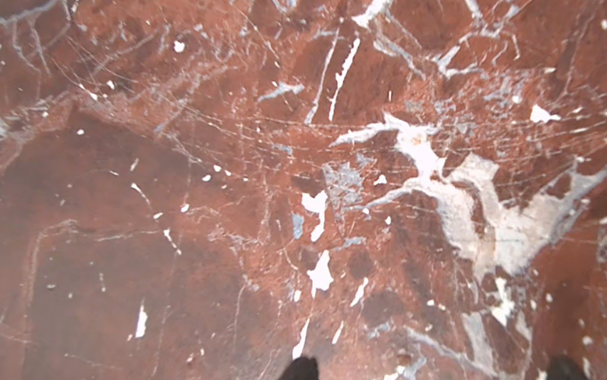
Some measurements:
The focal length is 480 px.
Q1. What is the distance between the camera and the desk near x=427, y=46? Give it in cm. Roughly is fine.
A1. 17 cm

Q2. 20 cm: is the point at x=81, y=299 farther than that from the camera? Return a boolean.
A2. true

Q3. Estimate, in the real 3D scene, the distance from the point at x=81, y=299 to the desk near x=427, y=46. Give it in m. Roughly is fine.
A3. 0.18 m

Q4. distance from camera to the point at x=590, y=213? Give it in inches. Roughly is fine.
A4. 5 in

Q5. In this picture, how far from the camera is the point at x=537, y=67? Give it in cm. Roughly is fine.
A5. 15 cm

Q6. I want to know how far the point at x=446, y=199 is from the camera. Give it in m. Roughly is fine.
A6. 0.16 m

